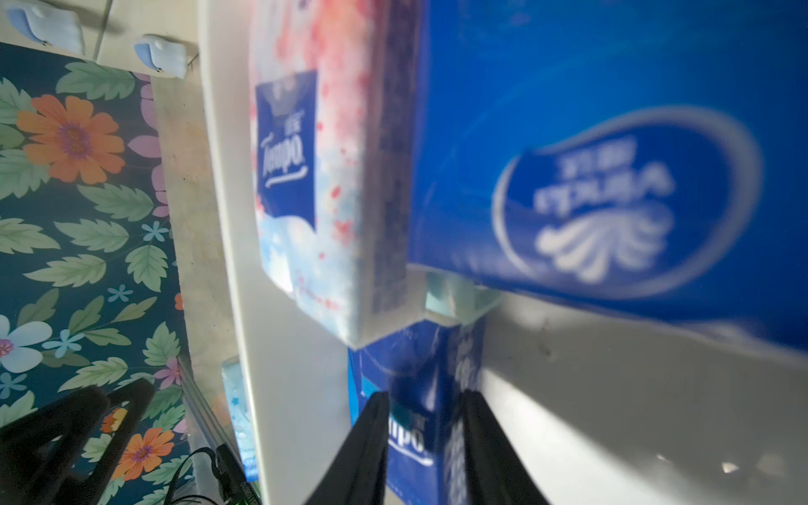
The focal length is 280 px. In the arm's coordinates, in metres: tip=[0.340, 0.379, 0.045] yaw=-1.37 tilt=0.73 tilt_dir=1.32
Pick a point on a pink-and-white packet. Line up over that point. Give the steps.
Pink-and-white packet: pixel (305, 175)
Spot straight below the gripper: (414, 409)
Offset right in the picture ~ 0.001 m
Offset up in the picture ~ 0.069 m
Picture right, in the arm's axes = (cos(yaw), sin(yaw)) = (cos(-1.37), sin(-1.37)) = (0.199, -0.980)
Picture up, in the arm's axes = (-sin(yaw), cos(yaw)) = (0.980, 0.199)
Move = offset right * picture right + offset up * picture up = 0.001 * (0.199, -0.980) + 0.069 * (0.980, 0.199) = (0.068, 0.013) m
New position = tip + move = (0.340, 0.379) + (0.068, 0.013) = (0.408, 0.392) m
Distance to move = sqrt(0.068**2 + 0.013**2) = 0.069 m
Lined up before moving (within 0.02 m)? 0.069 >= 0.02, so no
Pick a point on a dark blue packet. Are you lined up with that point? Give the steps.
Dark blue packet: pixel (410, 358)
Spot straight below the gripper: (414, 409)
Offset right in the picture ~ 0.003 m
Offset up in the picture ~ 0.021 m
Picture right, in the arm's axes = (cos(yaw), sin(yaw)) = (cos(-1.37), sin(-1.37)) = (0.199, -0.980)
Picture up, in the arm's axes = (-sin(yaw), cos(yaw)) = (0.980, 0.199)
Move = offset right * picture right + offset up * picture up = 0.003 * (0.199, -0.980) + 0.021 * (0.980, 0.199) = (0.021, 0.001) m
New position = tip + move = (0.340, 0.379) + (0.021, 0.001) = (0.361, 0.380) m
Distance to move = sqrt(0.021**2 + 0.001**2) = 0.021 m
Lined up (within 0.02 m)? 0.021 >= 0.02, so no
